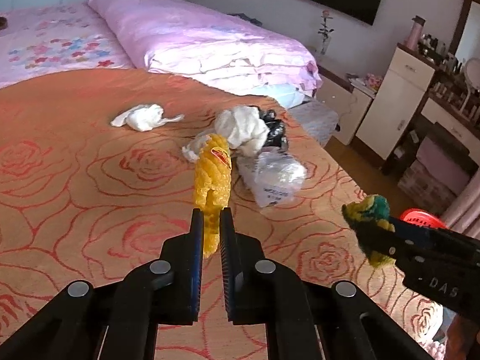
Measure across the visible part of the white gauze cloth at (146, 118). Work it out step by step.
True span ≈ 3.0 cm
Edges: (146, 104), (147, 131)
Span in the image = sqrt((147 - 146)^2 + (131 - 104)^2) = 27 px
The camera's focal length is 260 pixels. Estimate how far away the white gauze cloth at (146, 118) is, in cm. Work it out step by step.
Depth = focal length * true span / span in the image = 260 * 3.0 / 27 = 28.9 cm
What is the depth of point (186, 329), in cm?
14.3
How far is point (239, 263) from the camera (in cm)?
8.0
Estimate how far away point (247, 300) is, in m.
0.067
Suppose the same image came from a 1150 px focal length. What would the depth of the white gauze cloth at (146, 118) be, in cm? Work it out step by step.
Depth = focal length * true span / span in the image = 1150 * 3.0 / 27 = 127.8 cm
